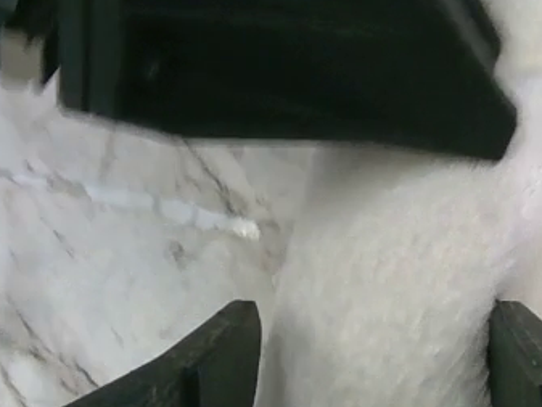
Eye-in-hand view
**Question:** Which one's nearer, point [388, 95] or point [184, 359]?
**Answer:** Point [184, 359]

**Question:** Point [390, 160] from point [539, 291], distance?
**Answer:** 2.1 inches

**Question:** Depth of point [520, 386] from the viewer?
**Answer:** 4.1 inches

**Question:** Hey, which is nearer the camera, point [539, 291] or point [234, 402]?
**Answer:** Point [234, 402]

**Question:** If I drew a straight line from point [520, 386] to point [184, 359], how long would it be?
**Answer:** 2.1 inches

